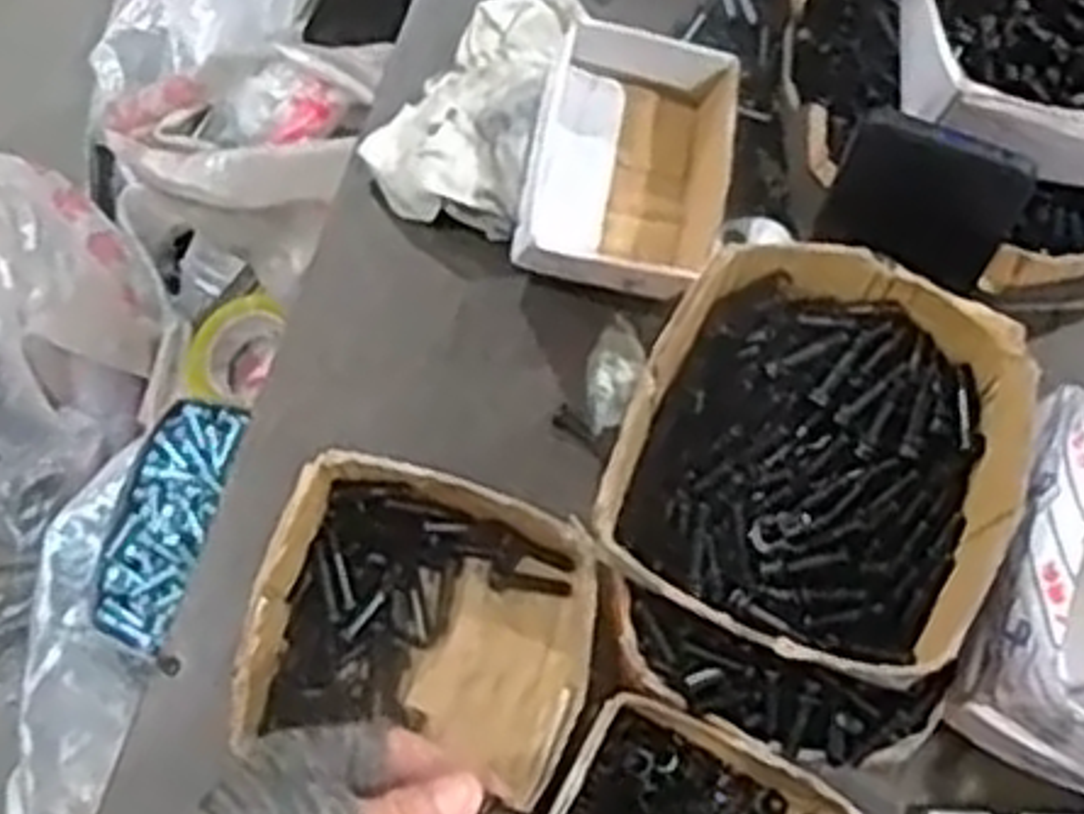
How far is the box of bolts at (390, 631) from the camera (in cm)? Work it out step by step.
Edges: (252, 589), (592, 668)
Real span ~ 15.9 cm
Apparent span = sqrt((592 - 252)**2 + (668 - 589)**2) = 349 px
Focal length ~ 1420 px
Distance from the camera = focal length * real span / apparent span = 1420 * 15.9 / 349 = 64.7 cm
